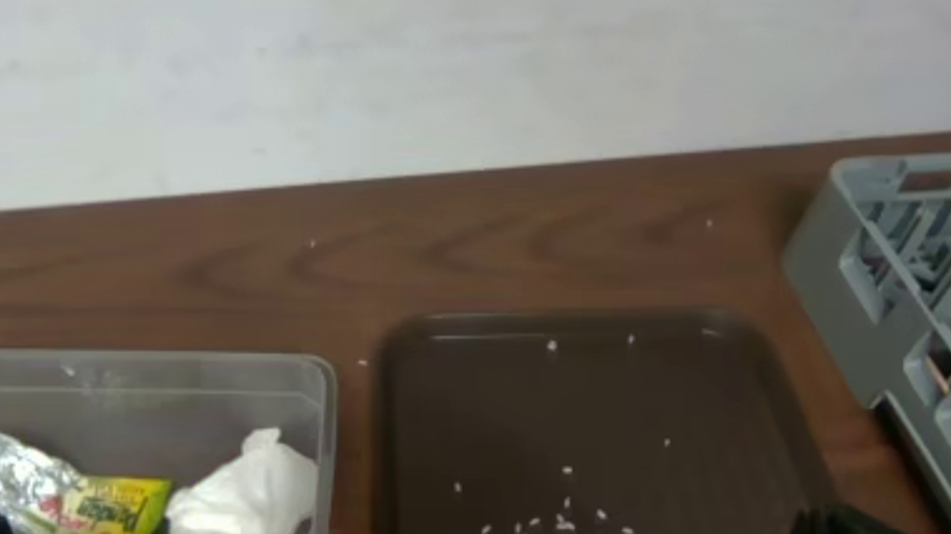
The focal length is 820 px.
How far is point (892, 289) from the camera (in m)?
0.567
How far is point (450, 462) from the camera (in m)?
0.552
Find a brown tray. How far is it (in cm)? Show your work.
Position in the image: (510, 407)
Edges: (379, 513), (801, 508)
Apparent size = sqrt((801 - 379)^2 + (513 - 508)^2) = 422 px
Real size: about 27.6 cm
Depth = focal length * real size / apparent size = 820 * 27.6 / 422 = 53.6 cm
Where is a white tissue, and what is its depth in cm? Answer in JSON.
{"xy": [237, 517], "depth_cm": 49.6}
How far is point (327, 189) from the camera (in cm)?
74.6
